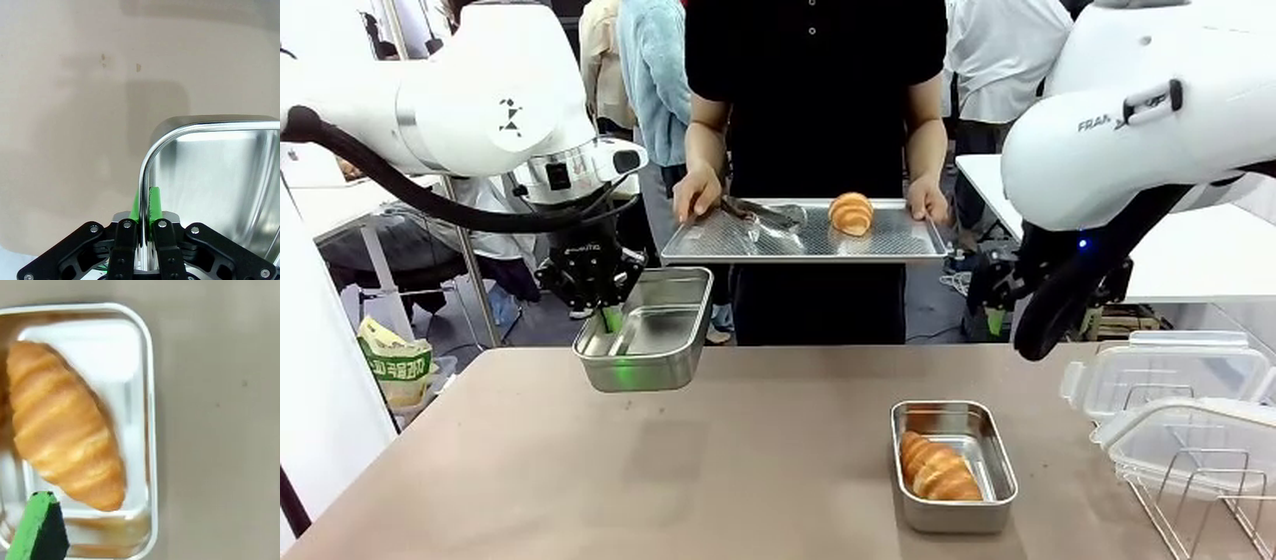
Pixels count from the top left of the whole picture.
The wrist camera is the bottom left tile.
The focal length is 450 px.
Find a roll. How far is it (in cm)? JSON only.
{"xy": [66, 423], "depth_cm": 30.6}
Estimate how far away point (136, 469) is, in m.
0.35
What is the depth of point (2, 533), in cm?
31.4
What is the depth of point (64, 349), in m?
0.34
